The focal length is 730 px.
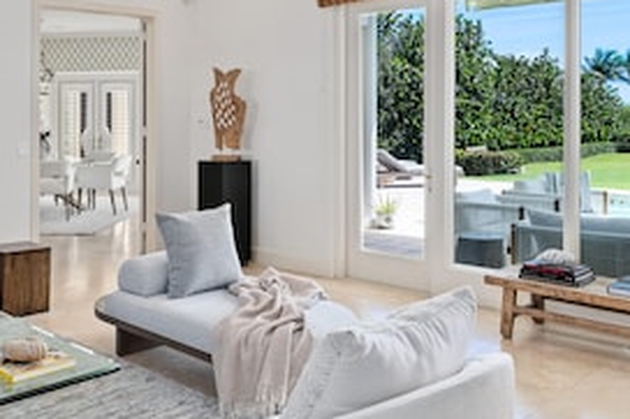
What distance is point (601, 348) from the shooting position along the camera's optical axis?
173 inches

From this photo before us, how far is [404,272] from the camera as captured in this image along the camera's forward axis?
220 inches

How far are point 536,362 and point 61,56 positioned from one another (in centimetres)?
991

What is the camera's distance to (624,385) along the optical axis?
12.6 feet

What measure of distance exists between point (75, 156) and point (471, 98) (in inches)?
335

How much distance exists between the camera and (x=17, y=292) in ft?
15.3

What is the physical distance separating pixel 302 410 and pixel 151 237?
5.03 meters

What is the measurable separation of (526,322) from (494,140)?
1.21 meters

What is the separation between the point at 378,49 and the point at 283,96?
0.89 meters

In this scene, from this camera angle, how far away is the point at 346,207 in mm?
5802

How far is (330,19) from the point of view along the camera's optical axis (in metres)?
5.61

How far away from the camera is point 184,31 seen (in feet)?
21.5

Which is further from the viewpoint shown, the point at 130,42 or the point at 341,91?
the point at 130,42

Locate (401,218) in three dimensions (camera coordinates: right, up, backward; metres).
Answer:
(0.63, -0.05, -5.63)

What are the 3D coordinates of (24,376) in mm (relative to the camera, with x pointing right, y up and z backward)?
(-999, -565, -2487)

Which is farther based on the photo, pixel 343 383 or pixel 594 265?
pixel 594 265

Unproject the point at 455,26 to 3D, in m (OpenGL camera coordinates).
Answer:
(0.97, 1.29, -5.12)

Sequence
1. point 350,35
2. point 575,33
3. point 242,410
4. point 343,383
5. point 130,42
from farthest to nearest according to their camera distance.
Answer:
point 130,42 > point 350,35 > point 575,33 > point 242,410 > point 343,383

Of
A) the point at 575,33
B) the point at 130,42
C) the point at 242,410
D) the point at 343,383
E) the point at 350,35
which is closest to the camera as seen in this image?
the point at 343,383

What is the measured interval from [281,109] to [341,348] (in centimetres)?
453

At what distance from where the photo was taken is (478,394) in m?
1.66

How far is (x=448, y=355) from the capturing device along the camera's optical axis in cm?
180

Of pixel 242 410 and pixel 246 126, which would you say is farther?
pixel 246 126
